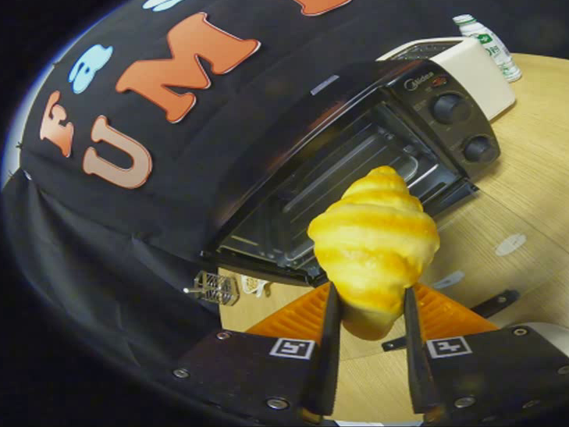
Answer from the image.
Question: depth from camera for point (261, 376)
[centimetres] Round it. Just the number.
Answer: 6

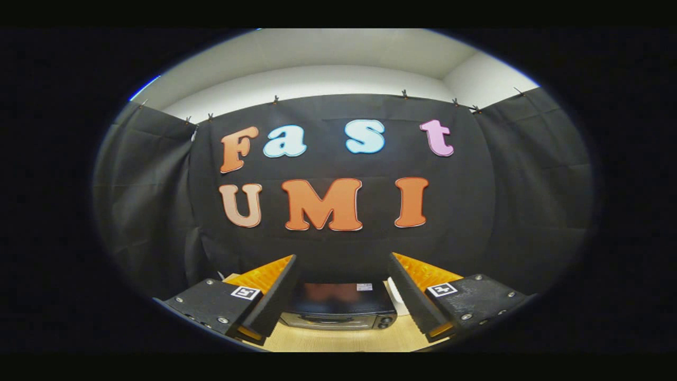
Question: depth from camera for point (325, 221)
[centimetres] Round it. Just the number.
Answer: 85

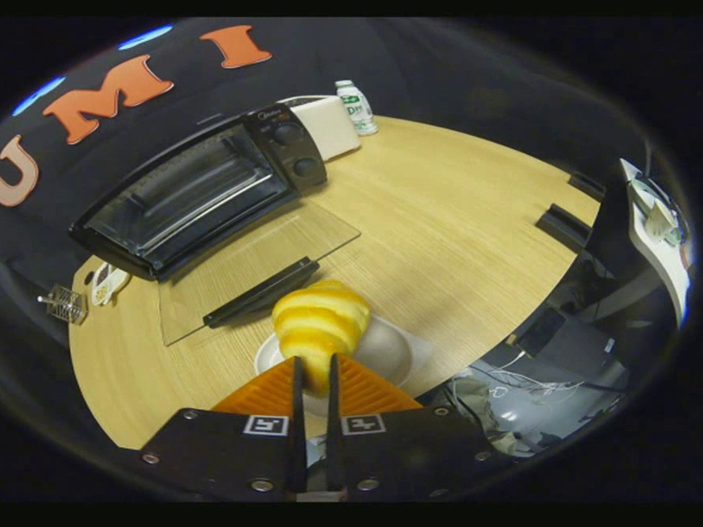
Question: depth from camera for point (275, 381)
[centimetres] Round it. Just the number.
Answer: 10

